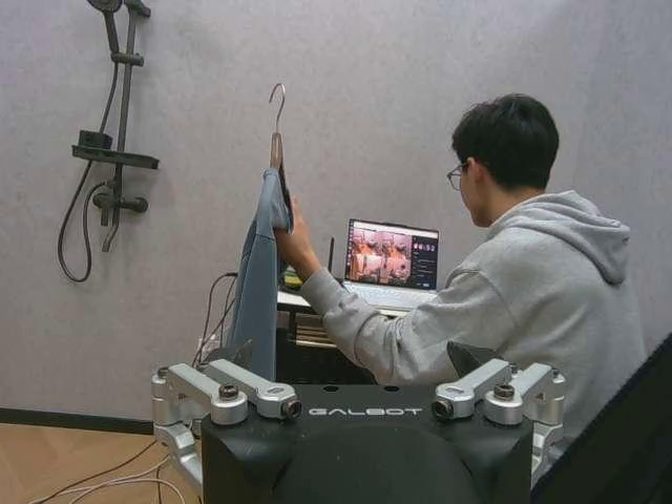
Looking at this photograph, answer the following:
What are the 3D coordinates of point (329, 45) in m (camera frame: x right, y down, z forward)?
(-0.012, -0.829, 1.621)

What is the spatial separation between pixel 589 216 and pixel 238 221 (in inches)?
49.93

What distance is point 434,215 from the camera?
1.723 m

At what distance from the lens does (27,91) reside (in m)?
1.558

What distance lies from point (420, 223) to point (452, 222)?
135 millimetres

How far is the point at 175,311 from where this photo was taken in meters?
1.687

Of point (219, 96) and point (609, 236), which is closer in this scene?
point (609, 236)

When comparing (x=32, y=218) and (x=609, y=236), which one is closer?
(x=609, y=236)

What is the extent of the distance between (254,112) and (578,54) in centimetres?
135.3

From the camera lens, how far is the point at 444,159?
1.700m

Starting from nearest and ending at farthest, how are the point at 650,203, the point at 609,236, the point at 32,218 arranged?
the point at 609,236
the point at 650,203
the point at 32,218

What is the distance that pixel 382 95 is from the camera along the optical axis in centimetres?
165.6

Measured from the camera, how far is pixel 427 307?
0.719 metres

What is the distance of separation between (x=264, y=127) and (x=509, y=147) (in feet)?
3.577

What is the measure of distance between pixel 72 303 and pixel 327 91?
133.2 cm

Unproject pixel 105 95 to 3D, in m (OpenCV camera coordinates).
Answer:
(-0.875, -0.620, 1.578)

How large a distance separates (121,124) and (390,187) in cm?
106.5

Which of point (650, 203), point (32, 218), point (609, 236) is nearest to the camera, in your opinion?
point (609, 236)

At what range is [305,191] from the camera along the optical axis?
1.674m

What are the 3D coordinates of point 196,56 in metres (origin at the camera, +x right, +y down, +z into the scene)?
(-0.525, -0.774, 1.590)

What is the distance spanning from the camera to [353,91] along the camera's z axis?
1.647 metres

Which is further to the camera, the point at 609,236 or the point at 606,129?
the point at 606,129

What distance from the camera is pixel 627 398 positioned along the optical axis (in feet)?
1.709
